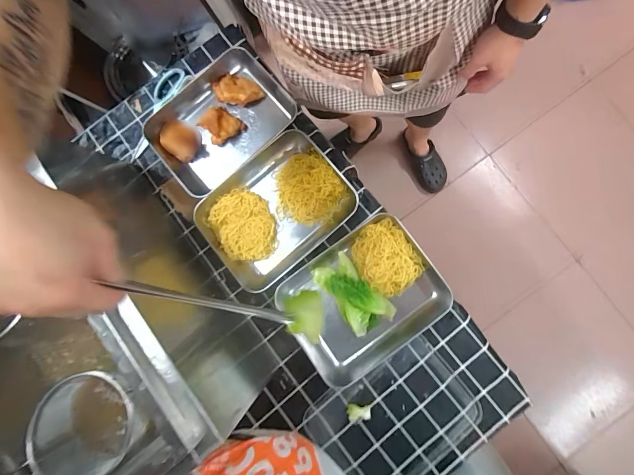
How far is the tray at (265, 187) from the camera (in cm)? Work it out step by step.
Opposite edges: (219, 259), (332, 163)
Real size ≈ 26.8 cm
Size in the image = √((332 − 219)² + (259 − 163)²) = 148 px
Focal length ≈ 340 px
Depth = focal length × real size / size in the image = 340 × 26.8 / 148 = 61.6 cm
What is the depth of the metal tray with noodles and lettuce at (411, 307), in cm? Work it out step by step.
Opposite edges: (299, 346), (426, 255)
Real size ≈ 27.4 cm
Size in the image = √((426 − 299)² + (346 − 255)²) = 156 px
Depth = focal length × real size / size in the image = 340 × 27.4 / 156 = 59.7 cm
